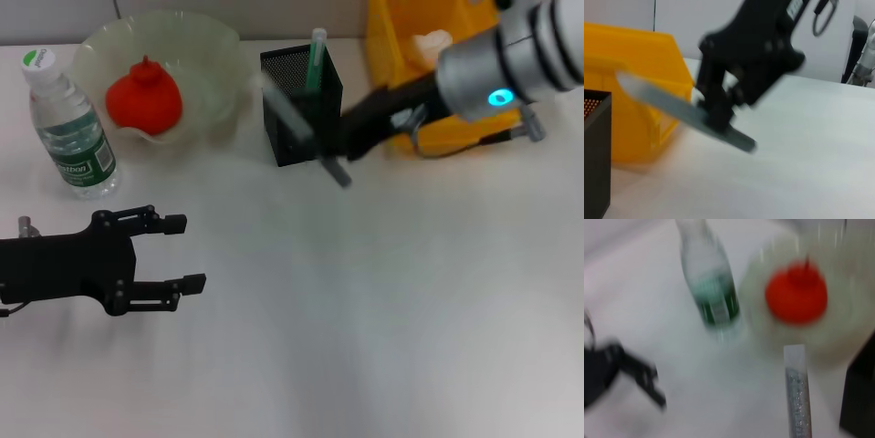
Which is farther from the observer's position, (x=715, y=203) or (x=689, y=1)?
(x=689, y=1)

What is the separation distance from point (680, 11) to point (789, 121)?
1.288ft

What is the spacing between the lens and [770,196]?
44.1cm

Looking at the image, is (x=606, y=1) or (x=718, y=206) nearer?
(x=718, y=206)

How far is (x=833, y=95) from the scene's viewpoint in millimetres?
757

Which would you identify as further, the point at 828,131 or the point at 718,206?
the point at 828,131

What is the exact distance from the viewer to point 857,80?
207.8cm

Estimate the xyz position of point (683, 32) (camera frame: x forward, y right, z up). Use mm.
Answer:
(909, -98, 164)

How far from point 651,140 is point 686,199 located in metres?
0.071

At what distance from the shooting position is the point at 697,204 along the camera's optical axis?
41.4cm

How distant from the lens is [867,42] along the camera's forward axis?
1976 mm

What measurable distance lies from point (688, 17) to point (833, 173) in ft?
1.700

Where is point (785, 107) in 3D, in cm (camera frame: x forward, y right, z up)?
(68.3, 8.8, 0.3)

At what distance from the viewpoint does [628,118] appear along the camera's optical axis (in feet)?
1.440

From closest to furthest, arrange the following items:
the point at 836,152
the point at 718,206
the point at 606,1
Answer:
the point at 718,206
the point at 836,152
the point at 606,1

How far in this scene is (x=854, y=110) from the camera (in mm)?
698

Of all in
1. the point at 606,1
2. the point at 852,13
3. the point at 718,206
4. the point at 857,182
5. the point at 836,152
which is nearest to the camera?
the point at 718,206

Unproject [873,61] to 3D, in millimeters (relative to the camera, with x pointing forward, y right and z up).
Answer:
(1991, 652, 221)

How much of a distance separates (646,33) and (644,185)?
0.663ft

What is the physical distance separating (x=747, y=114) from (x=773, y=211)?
24.2 cm

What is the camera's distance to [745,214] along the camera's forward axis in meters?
0.408

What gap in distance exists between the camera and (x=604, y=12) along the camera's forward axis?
71.6cm

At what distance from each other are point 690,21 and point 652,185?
0.531m
